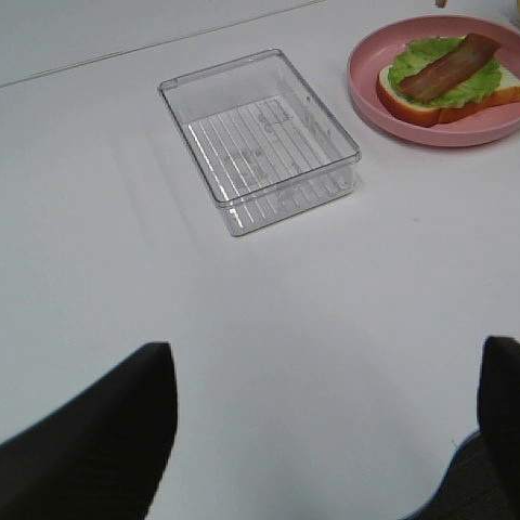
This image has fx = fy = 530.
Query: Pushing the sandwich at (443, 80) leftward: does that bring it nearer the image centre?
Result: Yes.
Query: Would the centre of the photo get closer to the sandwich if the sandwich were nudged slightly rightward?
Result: No.
